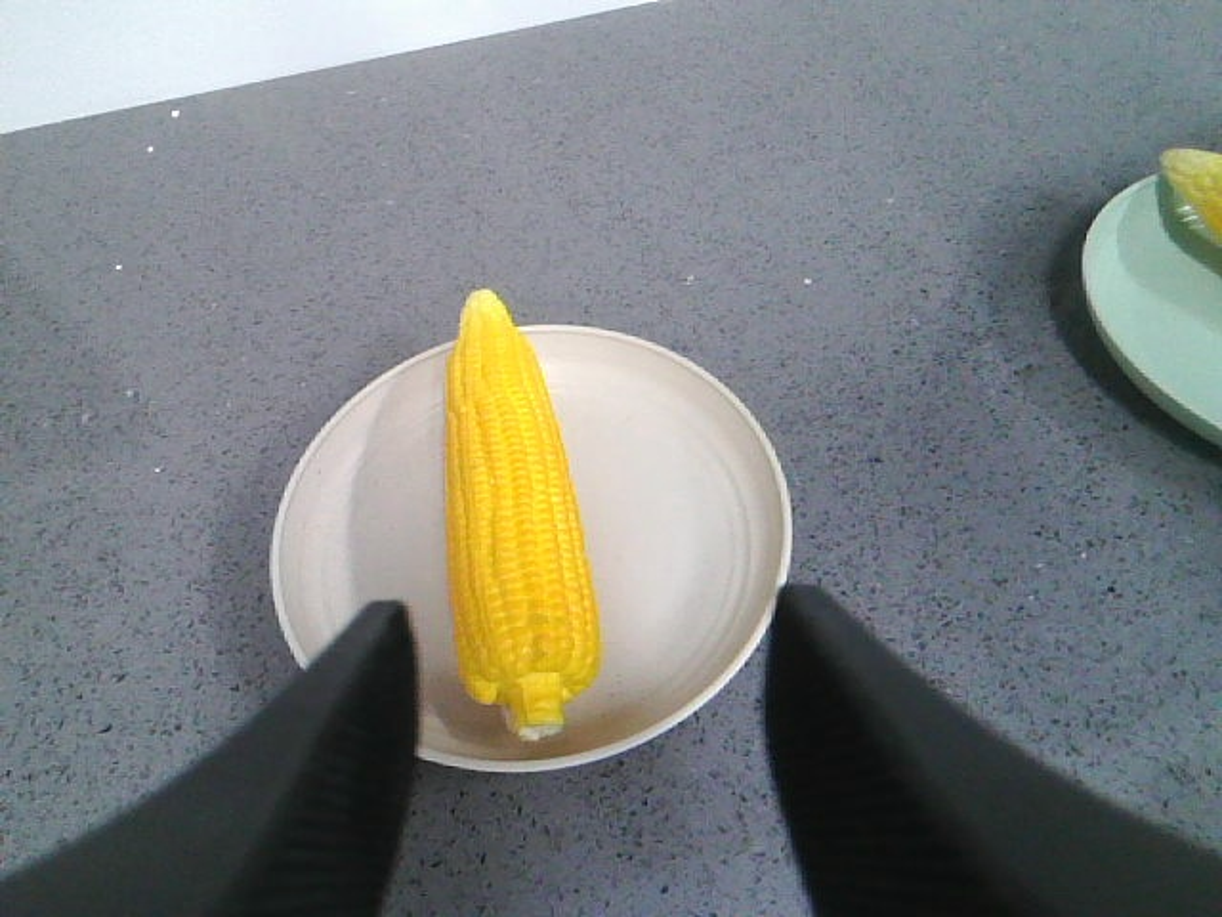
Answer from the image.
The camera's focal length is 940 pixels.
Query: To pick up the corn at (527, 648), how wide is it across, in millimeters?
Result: Maybe 47 millimeters.
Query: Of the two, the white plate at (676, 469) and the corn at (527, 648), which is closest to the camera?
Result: The corn is closest.
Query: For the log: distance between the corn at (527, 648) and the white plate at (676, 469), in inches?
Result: Best guess: 4.3 inches.
